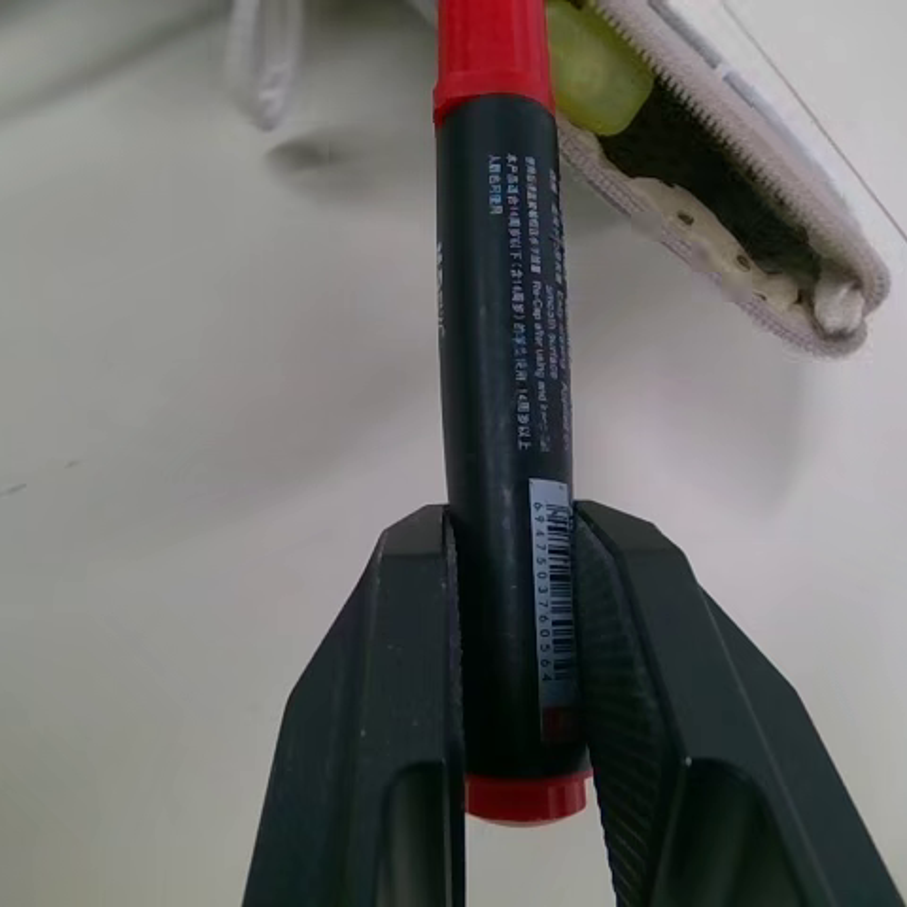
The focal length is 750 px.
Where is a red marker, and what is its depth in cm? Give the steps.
Pixel: (503, 378)
Edge pixels: (442, 414), (570, 408)
Apparent size = √((570 − 442)² + (414 − 408)²) = 128 px
Real size ≈ 1.6 cm
Depth = focal length × real size ÷ apparent size = 750 × 1.6 ÷ 128 = 9.4 cm
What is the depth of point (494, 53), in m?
0.097
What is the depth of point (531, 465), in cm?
8.8
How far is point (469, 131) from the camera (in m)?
0.096
